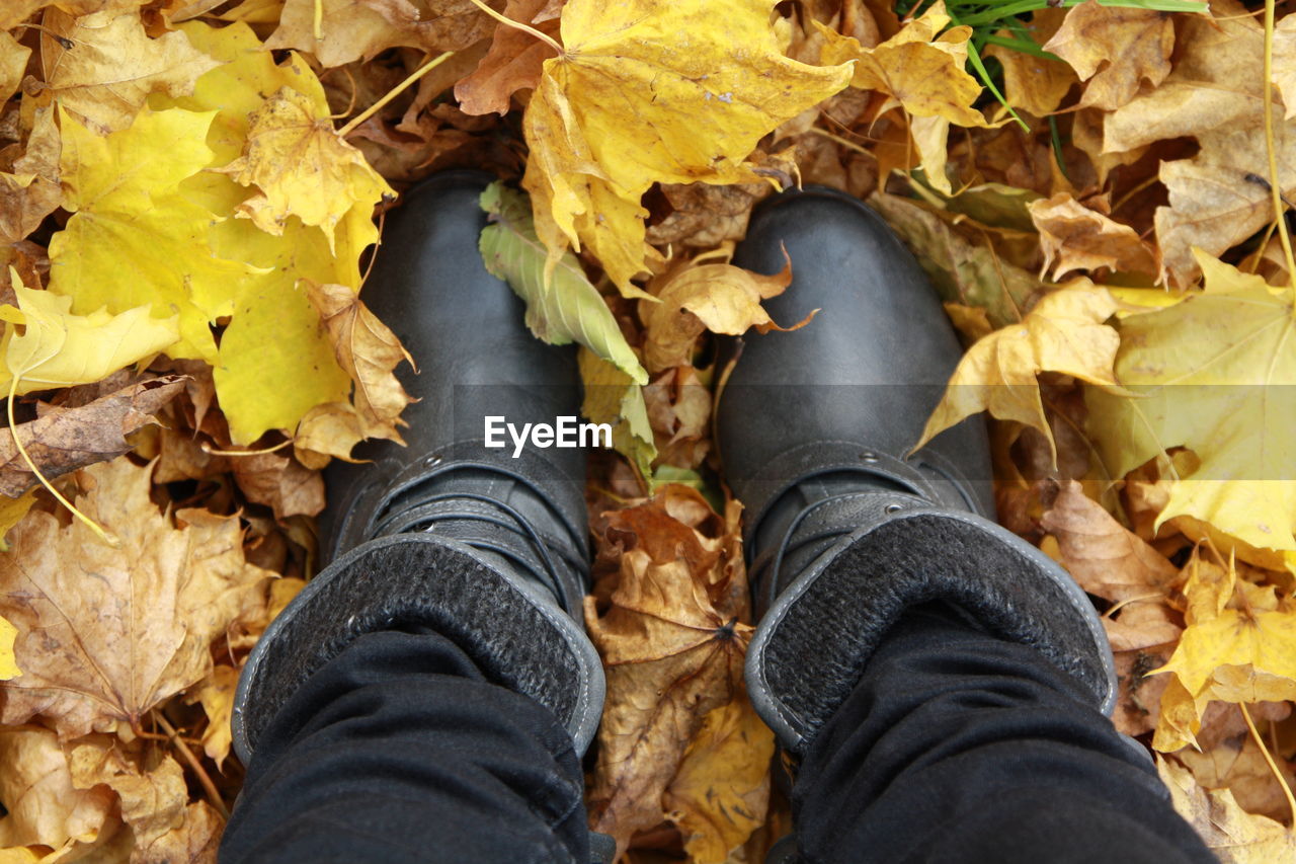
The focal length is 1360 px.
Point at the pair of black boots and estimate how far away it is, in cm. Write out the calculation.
Position in the image: (772, 452)
Opposite edges: (331, 490), (985, 477)
Apparent span = √((985 − 331)² + (490 − 477)²) = 654 px
Actual span ≈ 27.8 cm
Depth = focal length × actual span ÷ apparent span = 1360 × 27.8 ÷ 654 = 57.8 cm
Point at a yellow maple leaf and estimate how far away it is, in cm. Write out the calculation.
Position in the image: (1033, 355)
Opposite edges: (914, 448), (1114, 305)
Apparent span = √((1114 − 914)² + (448 − 305)²) = 246 px
Actual span ≈ 9.9 cm
Depth = focal length × actual span ÷ apparent span = 1360 × 9.9 ÷ 246 = 54.7 cm
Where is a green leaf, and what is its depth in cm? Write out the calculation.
Position in the image: (554, 291)
Opposite edges: (481, 198), (649, 442)
Apparent span = √((649 − 481)² + (442 − 198)²) = 296 px
Actual span ≈ 12.5 cm
Depth = focal length × actual span ÷ apparent span = 1360 × 12.5 ÷ 296 = 57.4 cm
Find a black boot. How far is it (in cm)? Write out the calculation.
Position in the image: (452, 488)
Opposite edges: (440, 633), (477, 176)
Apparent span = √((477 − 440)² + (633 − 176)²) = 458 px
Actual span ≈ 19.2 cm
Depth = focal length × actual span ÷ apparent span = 1360 × 19.2 ÷ 458 = 57.0 cm
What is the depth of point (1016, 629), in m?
0.467
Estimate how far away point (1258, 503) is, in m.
0.533
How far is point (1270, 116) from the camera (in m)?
0.530
